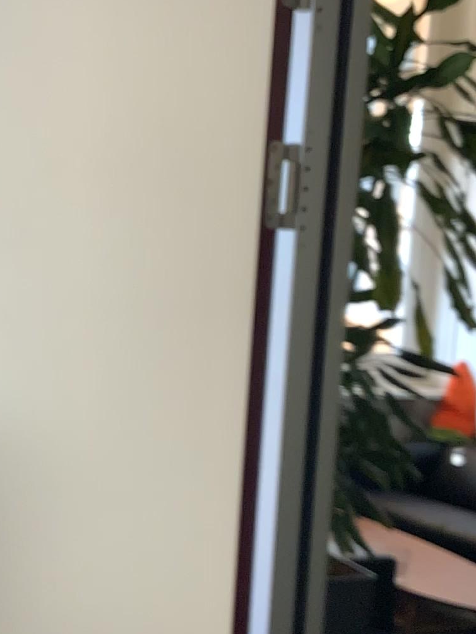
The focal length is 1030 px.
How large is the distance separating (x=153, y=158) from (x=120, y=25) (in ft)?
0.72

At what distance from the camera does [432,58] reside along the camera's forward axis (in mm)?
2430

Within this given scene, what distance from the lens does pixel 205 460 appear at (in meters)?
1.47

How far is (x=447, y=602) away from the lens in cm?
366

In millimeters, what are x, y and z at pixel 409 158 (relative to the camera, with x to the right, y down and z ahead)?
(370, -345, 2293)

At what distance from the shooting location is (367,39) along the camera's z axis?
2176 millimetres

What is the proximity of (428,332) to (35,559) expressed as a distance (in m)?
1.14

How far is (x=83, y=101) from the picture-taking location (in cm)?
163

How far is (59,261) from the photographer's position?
1.65 meters

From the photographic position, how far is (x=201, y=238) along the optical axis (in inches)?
58.4

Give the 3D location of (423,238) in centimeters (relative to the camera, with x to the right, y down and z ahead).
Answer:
(42, -18, 238)

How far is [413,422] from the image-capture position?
2378 millimetres

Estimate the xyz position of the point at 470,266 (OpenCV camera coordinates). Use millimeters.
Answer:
(544, -116, 2469)

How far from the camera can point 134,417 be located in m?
1.55
